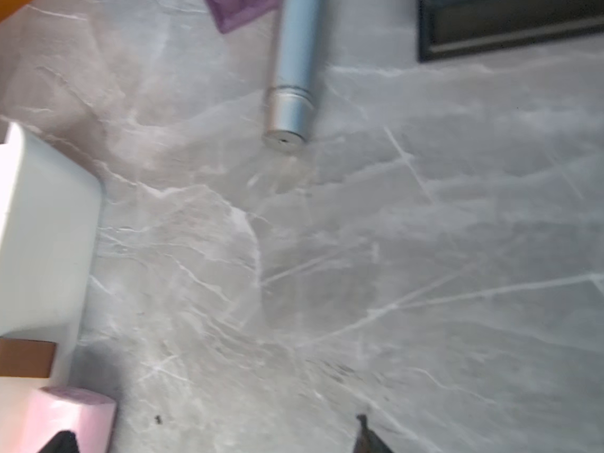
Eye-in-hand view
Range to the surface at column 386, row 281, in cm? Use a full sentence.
The surface at column 386, row 281 has a depth from the camera of 20.3 cm.
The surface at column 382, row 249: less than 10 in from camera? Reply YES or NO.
YES.
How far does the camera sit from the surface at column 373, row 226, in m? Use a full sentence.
Seen from the camera, the surface at column 373, row 226 lies at a depth of 0.213 m.
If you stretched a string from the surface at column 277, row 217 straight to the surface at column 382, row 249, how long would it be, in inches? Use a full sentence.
The distance separating the surface at column 277, row 217 and the surface at column 382, row 249 is roughly 2.4 in.
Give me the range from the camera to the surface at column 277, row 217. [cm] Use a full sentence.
The surface at column 277, row 217 has a depth from the camera of 22.5 cm.
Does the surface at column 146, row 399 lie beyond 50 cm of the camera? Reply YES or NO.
NO.
